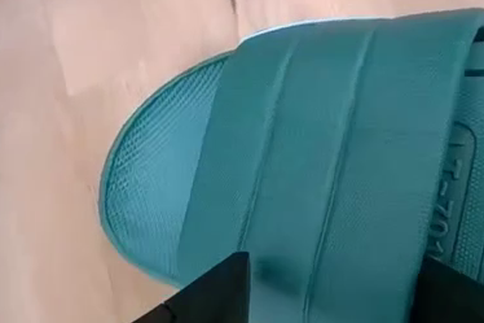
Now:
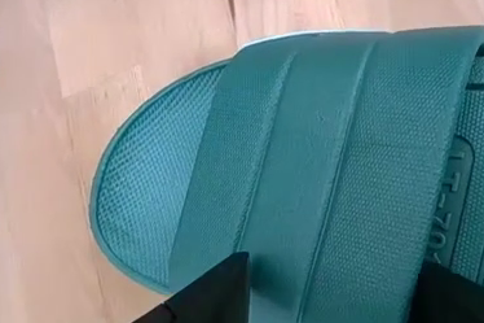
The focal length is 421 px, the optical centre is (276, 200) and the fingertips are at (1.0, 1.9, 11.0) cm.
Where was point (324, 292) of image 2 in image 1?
[329, 281]
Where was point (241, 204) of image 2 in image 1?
[246, 195]
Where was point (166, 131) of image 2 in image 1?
[171, 125]
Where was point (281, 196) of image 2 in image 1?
[285, 186]
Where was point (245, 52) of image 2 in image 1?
[246, 44]
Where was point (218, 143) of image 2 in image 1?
[222, 135]
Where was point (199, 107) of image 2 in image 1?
[203, 100]
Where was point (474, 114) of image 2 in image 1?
[475, 101]
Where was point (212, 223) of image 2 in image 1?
[219, 215]
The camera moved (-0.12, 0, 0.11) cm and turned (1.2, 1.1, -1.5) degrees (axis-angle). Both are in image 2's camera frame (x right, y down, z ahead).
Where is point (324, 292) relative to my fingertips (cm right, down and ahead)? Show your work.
Same point in image 1: (329, 281)
Lens distortion: small
With the camera's turn undone = (329, 281) rotated by (-1.2, -1.1, 1.5) degrees = (319, 291)
Disparity in x = 319 - 324 = -5 px, too small to triangulate
Depth by eye ≈ 10.1 cm
Right of the camera = (x - centre x) × depth / focal length = (324 - 276) × 10.1 / 421 = 1.2 cm
Down from the camera = (y - centre y) × depth / focal length = (292 - 200) × 10.1 / 421 = 2.2 cm
From the fingertips = (right, down, depth) - fingertips = (1.2, 2.2, 10.1) - (1.0, 1.9, 11.0) = (0.2, 0.3, -0.9) cm
Would closing now pinch that exact spot? yes
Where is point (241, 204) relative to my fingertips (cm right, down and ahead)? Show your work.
Same point in image 1: (246, 195)
Lens distortion: small
With the camera's turn undone = (246, 195) rotated by (-1.2, -1.1, 1.5) degrees = (238, 203)
Disparity in x = 238 - 241 = -3 px, too small to triangulate
Depth by eye ≈ 11.6 cm
Right of the camera = (x - centre x) × depth / focal length = (241 - 276) × 11.6 / 421 = -1.0 cm
Down from the camera = (y - centre y) × depth / focal length = (204 - 200) × 11.6 / 421 = 0.1 cm
From the fingertips = (right, down, depth) - fingertips = (-1.0, 0.1, 11.6) - (1.0, 1.9, 11.0) = (-2.0, -1.8, 0.6) cm
Would closing now pinch that exact spot? maybe
